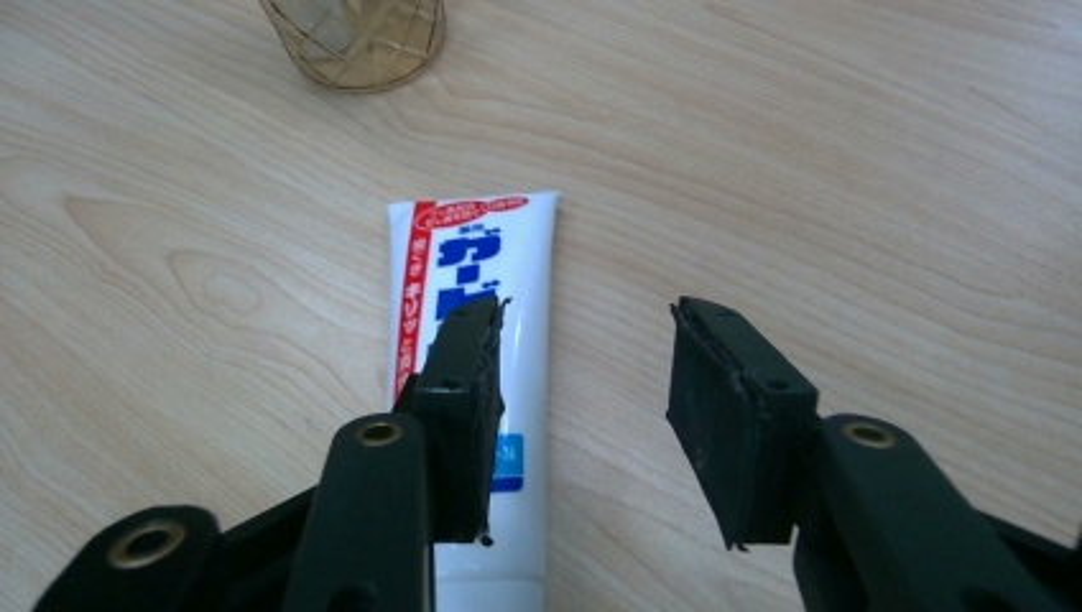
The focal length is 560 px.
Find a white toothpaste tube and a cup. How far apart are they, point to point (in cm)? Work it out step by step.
White toothpaste tube: pixel (470, 246), depth: about 17.6 cm
Cup: pixel (363, 44), depth: about 22.3 cm
Gap across the image: about 10.0 cm
Depth gap = 22.3 - 17.6 = 4.7 cm
Straight-line distance = sqrt(gap across the image^2 + depth gap^2) = sqrt(10.0^2 + 4.7^2) = 11.0 cm
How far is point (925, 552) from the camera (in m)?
0.05
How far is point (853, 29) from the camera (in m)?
0.25
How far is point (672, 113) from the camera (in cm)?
22.8
